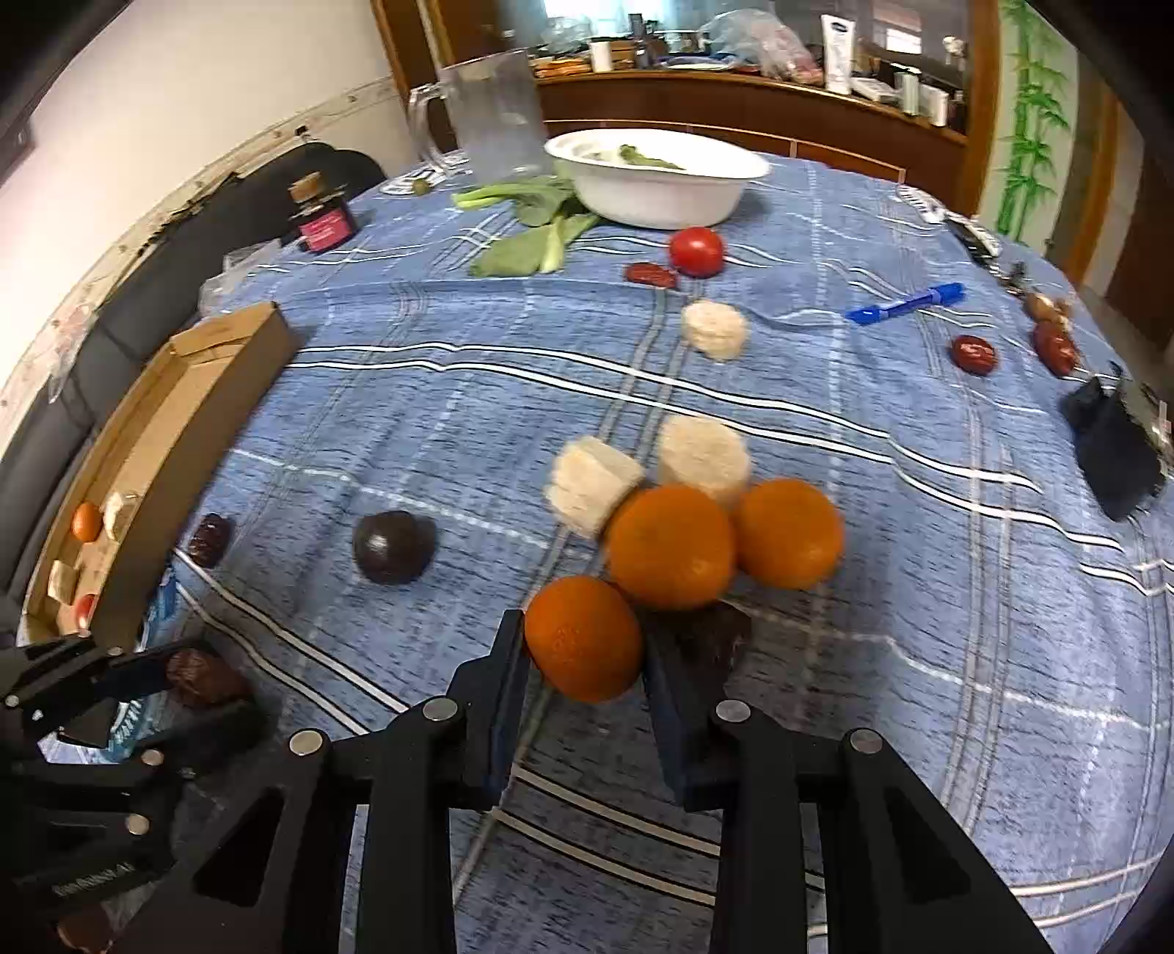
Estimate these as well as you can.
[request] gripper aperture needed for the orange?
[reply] 2.7 cm
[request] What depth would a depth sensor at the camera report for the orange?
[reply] 10.1 cm
